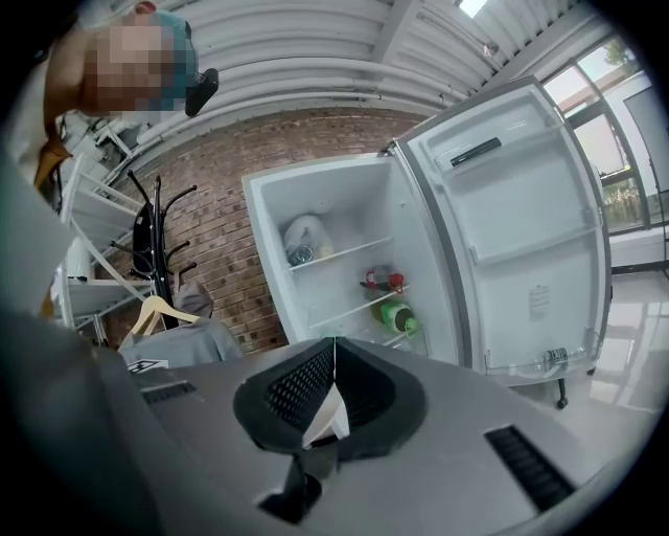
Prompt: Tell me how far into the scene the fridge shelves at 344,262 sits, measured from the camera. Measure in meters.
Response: 0.813 meters

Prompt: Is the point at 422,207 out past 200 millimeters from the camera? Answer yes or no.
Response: yes

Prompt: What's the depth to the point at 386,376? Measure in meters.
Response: 0.062 meters

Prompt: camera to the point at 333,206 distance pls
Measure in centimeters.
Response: 62.8 centimeters

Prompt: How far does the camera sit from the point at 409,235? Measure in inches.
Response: 19.3 inches

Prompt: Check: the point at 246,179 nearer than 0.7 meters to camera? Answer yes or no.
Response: yes

